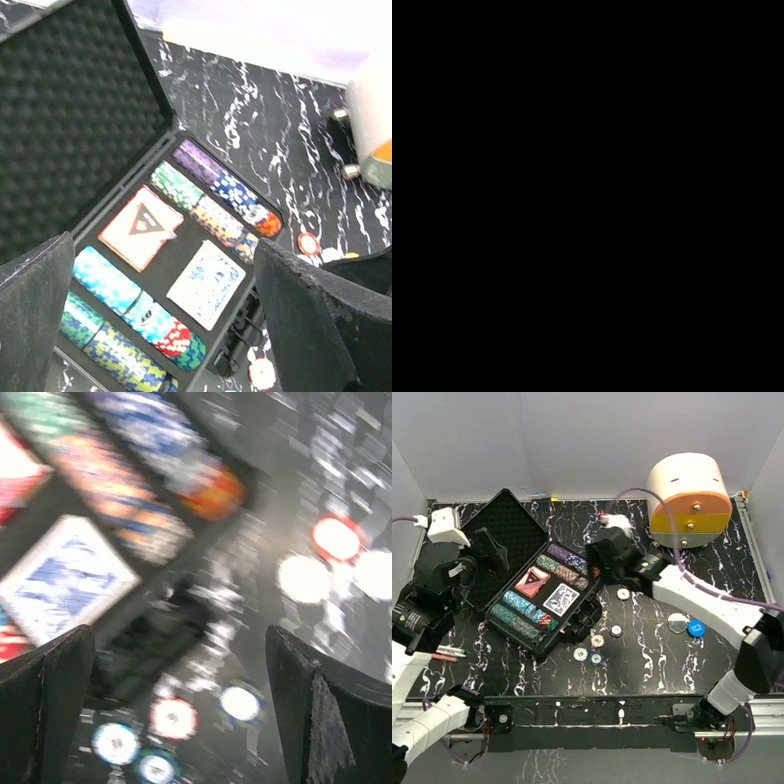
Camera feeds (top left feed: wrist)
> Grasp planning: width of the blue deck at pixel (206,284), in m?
approx. 0.068 m
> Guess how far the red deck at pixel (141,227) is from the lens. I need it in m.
approx. 0.423 m
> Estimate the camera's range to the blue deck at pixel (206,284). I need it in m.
approx. 0.430 m
